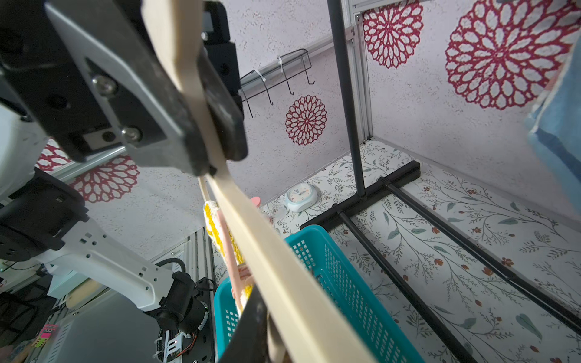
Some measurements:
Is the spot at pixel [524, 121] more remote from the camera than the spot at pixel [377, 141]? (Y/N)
N
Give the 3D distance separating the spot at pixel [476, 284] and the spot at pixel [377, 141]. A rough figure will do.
53 centimeters
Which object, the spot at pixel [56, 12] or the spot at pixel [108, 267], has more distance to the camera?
The spot at pixel [108, 267]
